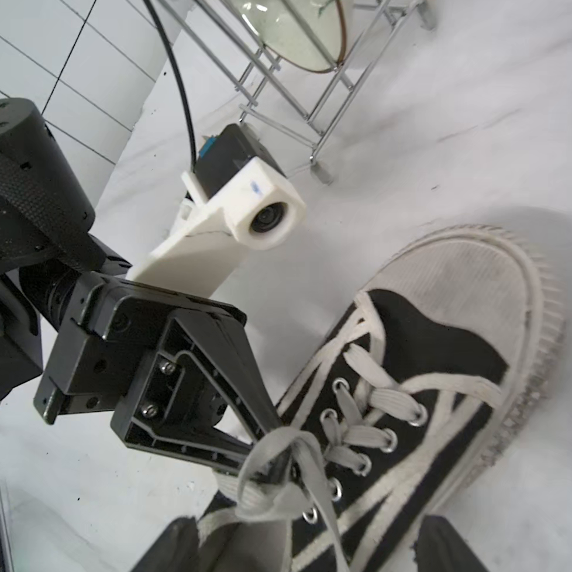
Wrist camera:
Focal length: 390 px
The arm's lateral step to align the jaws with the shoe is 42 millimeters right.
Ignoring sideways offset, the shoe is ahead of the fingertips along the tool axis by 66 millimeters.
